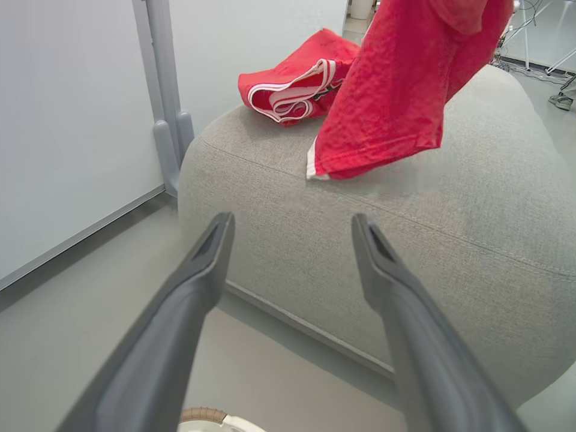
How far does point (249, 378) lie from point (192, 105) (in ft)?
1.990

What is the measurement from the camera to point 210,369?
0.476 m

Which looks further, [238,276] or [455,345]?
[238,276]

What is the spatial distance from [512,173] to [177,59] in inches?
25.33

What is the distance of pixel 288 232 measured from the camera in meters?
0.352

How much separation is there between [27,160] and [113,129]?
0.505 ft

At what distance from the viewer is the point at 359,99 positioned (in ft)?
0.921

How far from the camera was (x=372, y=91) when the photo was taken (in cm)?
27.3

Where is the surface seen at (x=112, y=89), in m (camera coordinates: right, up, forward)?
(-0.321, 0.232, 0.516)

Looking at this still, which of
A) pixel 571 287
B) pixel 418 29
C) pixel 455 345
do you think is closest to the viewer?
pixel 455 345

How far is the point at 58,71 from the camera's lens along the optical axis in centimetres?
42.9

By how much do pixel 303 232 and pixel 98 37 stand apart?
0.475 metres

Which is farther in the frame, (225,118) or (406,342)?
(225,118)

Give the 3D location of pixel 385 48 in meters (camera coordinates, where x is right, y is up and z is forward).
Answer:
(0.087, 0.148, 0.250)

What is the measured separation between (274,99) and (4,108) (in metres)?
0.390

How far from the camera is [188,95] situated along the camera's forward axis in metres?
0.679

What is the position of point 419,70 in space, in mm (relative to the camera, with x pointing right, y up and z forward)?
(119, 131, 255)

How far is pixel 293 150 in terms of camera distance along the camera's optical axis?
1.192 feet

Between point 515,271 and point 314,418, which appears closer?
point 515,271

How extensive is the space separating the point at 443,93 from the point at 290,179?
0.177 metres

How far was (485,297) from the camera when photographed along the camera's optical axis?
0.290m

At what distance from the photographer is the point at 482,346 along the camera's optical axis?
307mm

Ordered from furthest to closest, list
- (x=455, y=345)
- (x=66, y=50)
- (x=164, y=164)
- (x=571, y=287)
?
(x=164, y=164)
(x=66, y=50)
(x=571, y=287)
(x=455, y=345)
